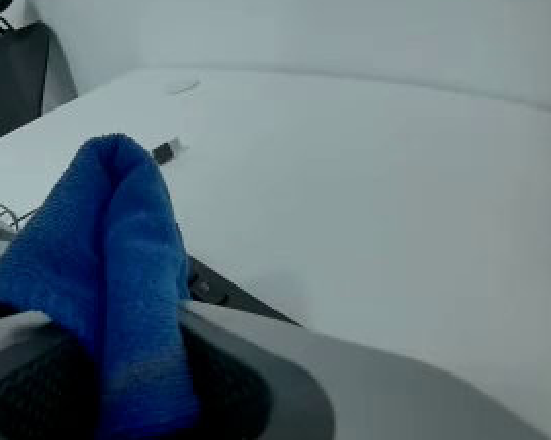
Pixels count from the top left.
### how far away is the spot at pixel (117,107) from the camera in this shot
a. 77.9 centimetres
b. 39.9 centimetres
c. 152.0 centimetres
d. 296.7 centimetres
b

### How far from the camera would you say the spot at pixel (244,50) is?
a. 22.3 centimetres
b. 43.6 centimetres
b

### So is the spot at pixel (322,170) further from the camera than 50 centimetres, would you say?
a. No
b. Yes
a

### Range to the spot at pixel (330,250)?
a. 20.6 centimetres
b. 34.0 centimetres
a

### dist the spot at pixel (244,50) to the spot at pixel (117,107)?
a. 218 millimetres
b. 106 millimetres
a

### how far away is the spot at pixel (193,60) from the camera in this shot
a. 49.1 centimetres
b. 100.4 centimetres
a

